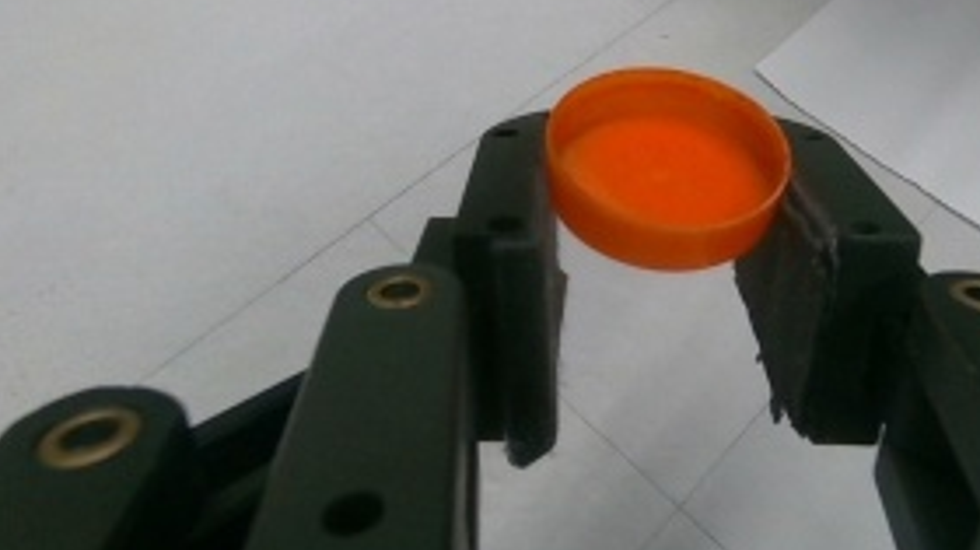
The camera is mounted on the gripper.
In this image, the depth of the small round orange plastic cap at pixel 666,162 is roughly 4 in.
